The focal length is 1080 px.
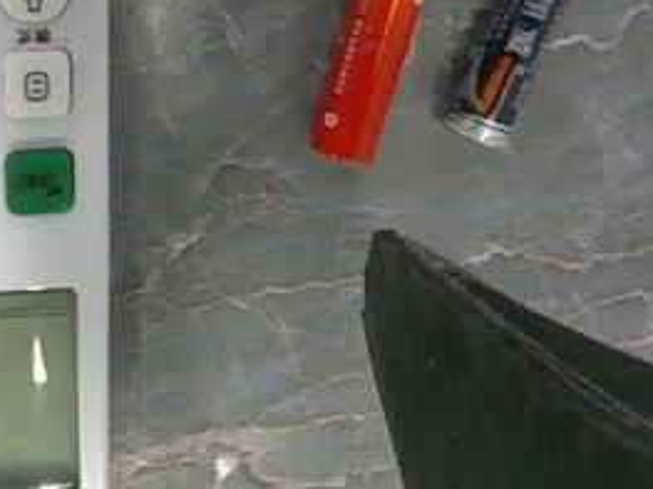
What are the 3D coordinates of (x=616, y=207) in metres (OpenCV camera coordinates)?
(0.048, -0.007, 0.200)

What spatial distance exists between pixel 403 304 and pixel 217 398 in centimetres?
6.4

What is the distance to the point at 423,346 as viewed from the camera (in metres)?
0.132

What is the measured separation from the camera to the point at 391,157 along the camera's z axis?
18.4 cm

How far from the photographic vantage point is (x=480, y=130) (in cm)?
17.7

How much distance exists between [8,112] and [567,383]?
0.080 meters

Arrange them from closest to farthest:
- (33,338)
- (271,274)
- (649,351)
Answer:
(33,338) < (271,274) < (649,351)

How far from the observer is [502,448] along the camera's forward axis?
0.110m

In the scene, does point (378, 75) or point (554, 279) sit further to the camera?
point (554, 279)

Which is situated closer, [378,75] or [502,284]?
[378,75]

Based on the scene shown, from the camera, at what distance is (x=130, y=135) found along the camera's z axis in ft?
0.554

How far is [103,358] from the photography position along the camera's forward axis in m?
0.161

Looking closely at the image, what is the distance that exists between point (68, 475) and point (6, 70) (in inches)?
2.60

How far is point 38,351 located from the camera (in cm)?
15.6

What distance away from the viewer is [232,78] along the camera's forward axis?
170 millimetres

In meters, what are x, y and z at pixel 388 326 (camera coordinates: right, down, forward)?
(0.007, 0.010, 0.147)

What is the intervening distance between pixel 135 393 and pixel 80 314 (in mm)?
36

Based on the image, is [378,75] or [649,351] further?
[649,351]

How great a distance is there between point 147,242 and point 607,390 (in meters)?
0.095

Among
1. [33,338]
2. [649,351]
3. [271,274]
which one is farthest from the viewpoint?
[649,351]

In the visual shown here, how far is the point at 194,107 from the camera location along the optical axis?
17.0 centimetres

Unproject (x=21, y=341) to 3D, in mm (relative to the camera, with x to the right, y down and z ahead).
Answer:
(-45, 15, 155)

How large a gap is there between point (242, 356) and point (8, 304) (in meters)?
0.051
